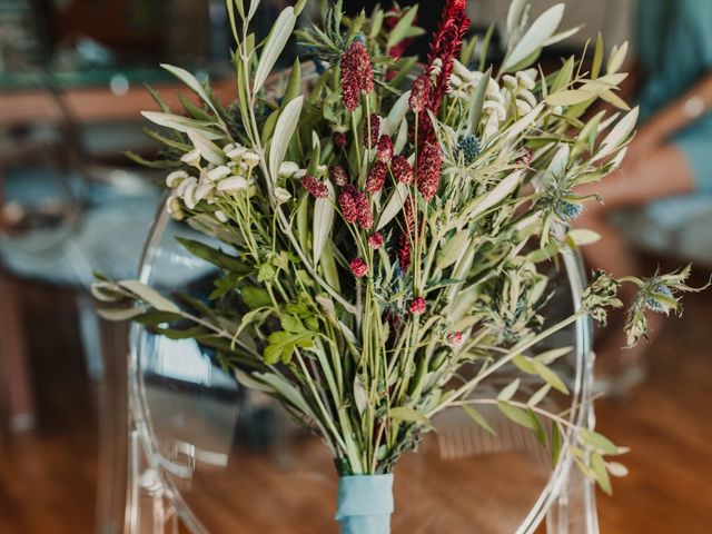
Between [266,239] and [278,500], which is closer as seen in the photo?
[266,239]

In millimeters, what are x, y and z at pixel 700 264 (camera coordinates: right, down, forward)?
(1044, -8, 2566)

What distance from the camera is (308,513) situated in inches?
22.7

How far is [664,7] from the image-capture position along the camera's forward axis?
2.37 metres

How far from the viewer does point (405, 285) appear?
1.53ft

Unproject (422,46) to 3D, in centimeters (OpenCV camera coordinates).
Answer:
(5, -18, 68)

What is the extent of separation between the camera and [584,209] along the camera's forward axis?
1.55 feet

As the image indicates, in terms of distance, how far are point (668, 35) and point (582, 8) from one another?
1876mm

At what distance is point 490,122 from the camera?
46 centimetres

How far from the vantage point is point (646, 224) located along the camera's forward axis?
2502 millimetres

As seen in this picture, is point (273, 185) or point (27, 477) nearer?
point (273, 185)

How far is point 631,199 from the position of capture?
208 centimetres

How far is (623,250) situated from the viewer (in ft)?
6.93

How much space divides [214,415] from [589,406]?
27cm

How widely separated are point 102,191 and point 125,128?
1680 millimetres

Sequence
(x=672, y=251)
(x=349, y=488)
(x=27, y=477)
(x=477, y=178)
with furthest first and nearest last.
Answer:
(x=672, y=251) > (x=27, y=477) > (x=349, y=488) > (x=477, y=178)

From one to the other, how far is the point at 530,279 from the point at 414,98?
0.15 m

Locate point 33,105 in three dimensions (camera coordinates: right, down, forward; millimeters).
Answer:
(-783, -394, 2059)

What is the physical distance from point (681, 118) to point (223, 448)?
5.86 feet

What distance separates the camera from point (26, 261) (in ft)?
5.31

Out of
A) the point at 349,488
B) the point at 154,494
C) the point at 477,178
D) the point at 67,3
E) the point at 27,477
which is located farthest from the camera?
the point at 67,3

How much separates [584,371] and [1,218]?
1554 millimetres

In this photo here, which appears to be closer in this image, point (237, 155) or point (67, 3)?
point (237, 155)
